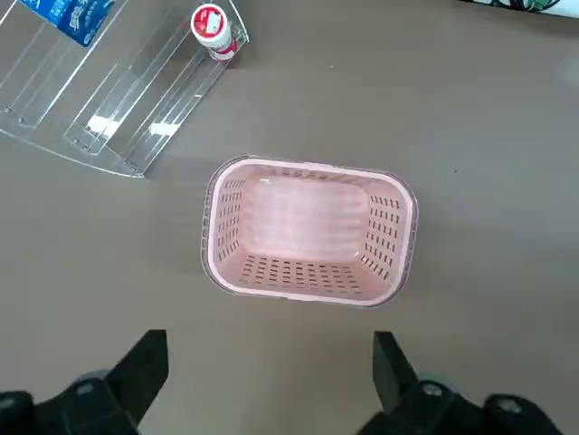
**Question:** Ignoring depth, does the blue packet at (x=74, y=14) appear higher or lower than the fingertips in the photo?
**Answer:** higher

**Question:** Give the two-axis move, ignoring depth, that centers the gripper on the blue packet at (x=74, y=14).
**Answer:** left 23.6 cm; up 25.0 cm

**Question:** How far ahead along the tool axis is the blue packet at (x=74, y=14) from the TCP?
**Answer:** 26.0 cm

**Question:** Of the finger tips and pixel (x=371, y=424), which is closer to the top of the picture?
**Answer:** the finger tips

